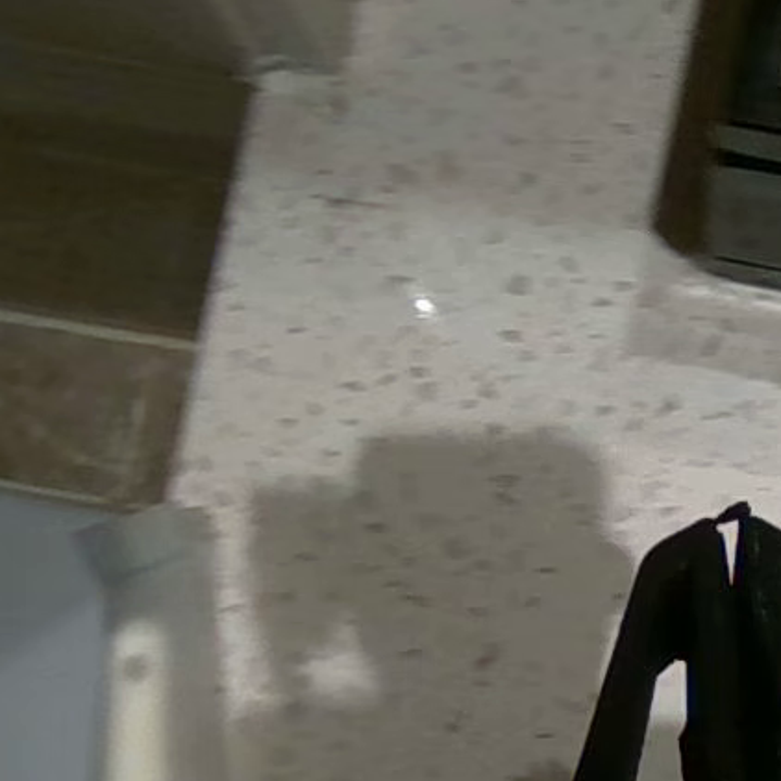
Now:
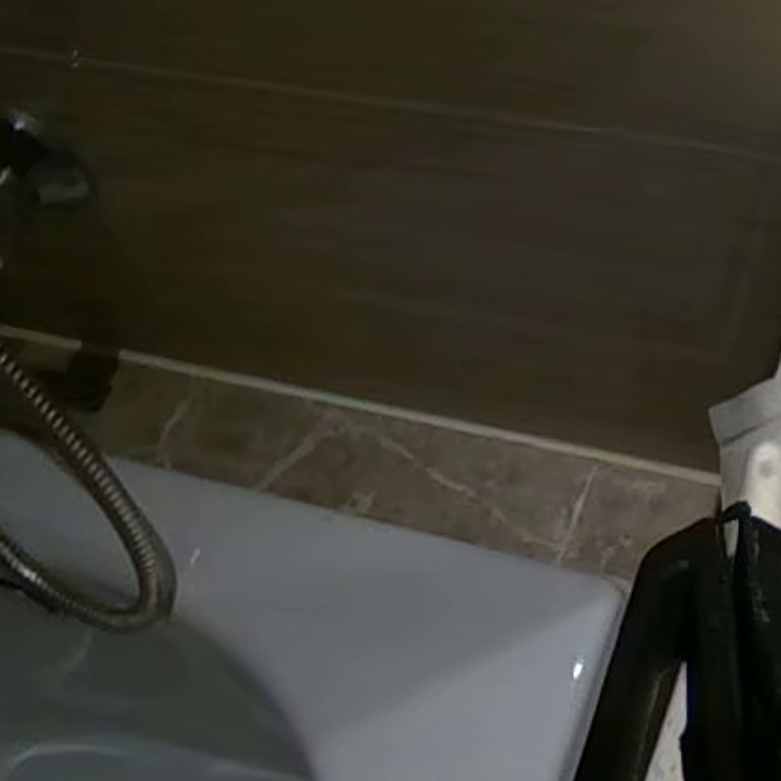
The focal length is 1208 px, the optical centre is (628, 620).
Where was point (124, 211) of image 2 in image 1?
out of view
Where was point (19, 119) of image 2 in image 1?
out of view
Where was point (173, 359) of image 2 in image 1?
out of view
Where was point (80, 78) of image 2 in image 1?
out of view
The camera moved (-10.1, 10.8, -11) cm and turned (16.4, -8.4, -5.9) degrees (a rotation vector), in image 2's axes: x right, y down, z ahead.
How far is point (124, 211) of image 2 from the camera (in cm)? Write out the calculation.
Match in image 1: out of view, so can't triangulate
Depth ≈ 56.8 cm
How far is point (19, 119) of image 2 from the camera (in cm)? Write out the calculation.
Match in image 1: out of view, so can't triangulate
Depth ≈ 51.8 cm
